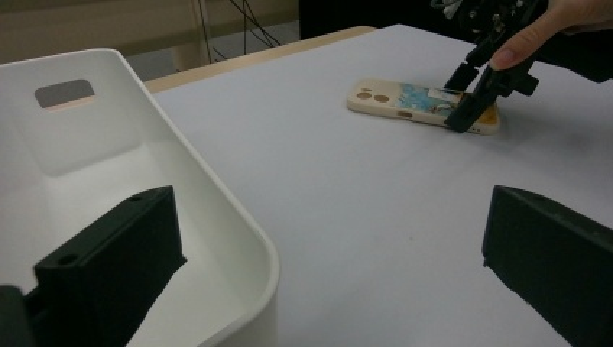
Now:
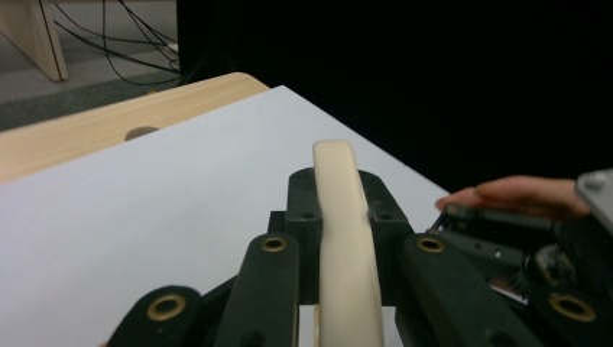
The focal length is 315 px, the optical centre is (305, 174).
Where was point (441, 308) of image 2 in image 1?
on the gripper
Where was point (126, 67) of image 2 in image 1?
hidden
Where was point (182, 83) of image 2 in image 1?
hidden
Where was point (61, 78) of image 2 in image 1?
hidden
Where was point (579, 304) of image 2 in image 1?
on the gripper
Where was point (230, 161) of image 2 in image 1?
[365, 59]
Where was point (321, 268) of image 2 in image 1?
out of view
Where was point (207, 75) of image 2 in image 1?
hidden
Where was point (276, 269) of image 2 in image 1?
on the gripper
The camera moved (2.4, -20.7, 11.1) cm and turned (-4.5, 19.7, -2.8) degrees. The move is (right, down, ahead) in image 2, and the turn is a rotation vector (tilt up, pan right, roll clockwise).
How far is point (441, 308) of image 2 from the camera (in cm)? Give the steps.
Same point in image 1: it moves with the camera, so can't triangulate
Estimated depth ~ 5.4 cm
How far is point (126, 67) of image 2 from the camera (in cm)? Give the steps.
Same point in image 1: hidden, so can't triangulate
Estimated depth ~ 160.8 cm
